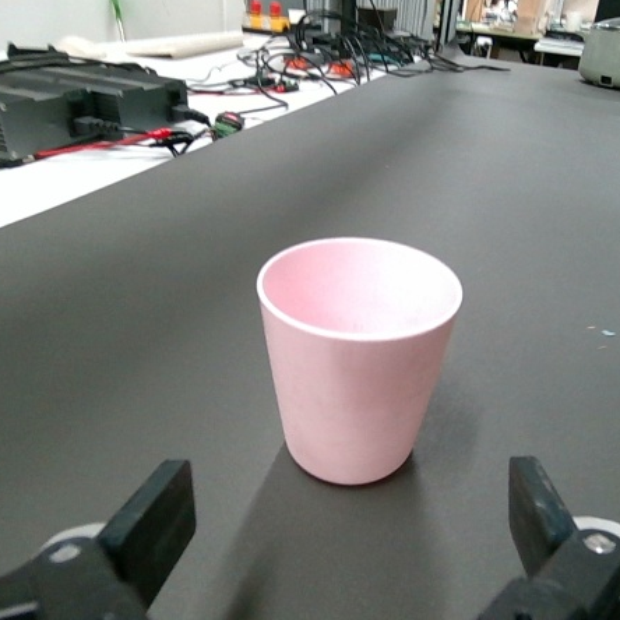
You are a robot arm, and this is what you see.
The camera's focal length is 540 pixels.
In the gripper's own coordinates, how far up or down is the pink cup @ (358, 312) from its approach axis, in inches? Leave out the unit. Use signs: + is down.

-2

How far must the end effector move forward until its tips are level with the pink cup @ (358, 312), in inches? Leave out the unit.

3

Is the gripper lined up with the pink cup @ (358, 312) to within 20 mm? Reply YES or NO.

NO.

